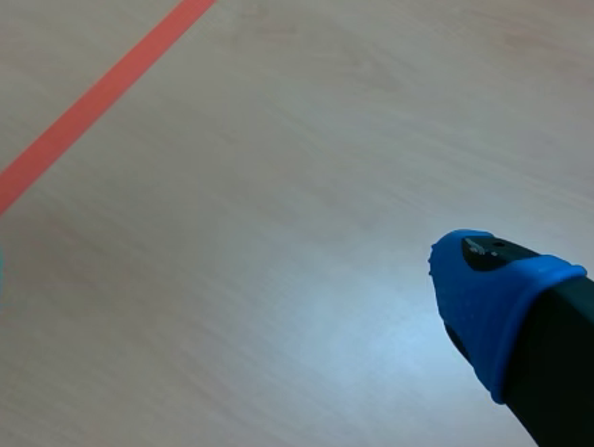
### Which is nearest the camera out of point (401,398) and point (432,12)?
point (401,398)

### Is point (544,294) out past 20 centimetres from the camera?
no

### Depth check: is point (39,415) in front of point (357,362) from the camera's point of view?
yes

